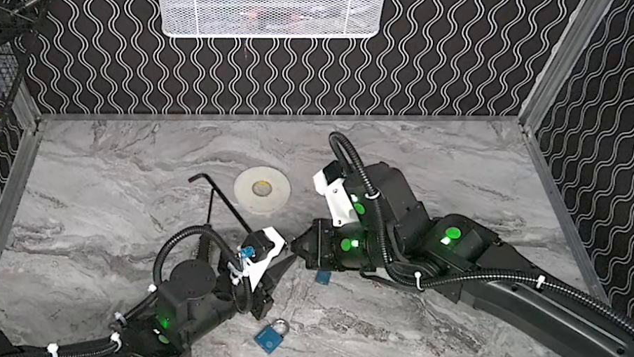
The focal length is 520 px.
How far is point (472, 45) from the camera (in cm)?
111.5
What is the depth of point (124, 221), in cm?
104.4
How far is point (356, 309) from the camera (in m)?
0.93
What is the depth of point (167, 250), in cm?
59.0
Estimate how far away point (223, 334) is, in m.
0.90
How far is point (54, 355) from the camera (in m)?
0.49
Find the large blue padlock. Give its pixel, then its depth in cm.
(272, 336), 88.9 cm
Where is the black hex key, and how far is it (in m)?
(202, 175), 1.117 m
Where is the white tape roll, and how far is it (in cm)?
(263, 191), 108.8 cm
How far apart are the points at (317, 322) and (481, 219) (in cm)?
41.0
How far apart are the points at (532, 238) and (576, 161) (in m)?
0.20
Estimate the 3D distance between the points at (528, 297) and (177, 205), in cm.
71.4
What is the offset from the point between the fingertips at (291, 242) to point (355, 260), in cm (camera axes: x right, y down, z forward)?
7.0, 0.7, -12.0
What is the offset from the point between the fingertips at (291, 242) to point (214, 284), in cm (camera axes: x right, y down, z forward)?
-10.3, 3.3, -13.4
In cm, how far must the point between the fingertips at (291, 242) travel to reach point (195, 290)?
19.3
